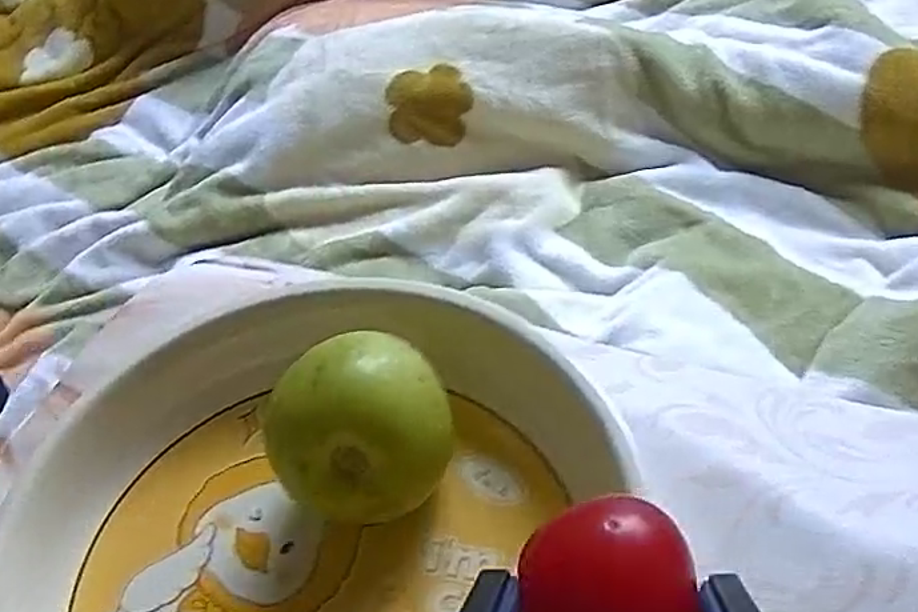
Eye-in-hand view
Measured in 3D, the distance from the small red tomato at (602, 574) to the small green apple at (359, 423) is 0.128 metres.
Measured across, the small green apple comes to 0.051 metres.
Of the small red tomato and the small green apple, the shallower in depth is the small red tomato.
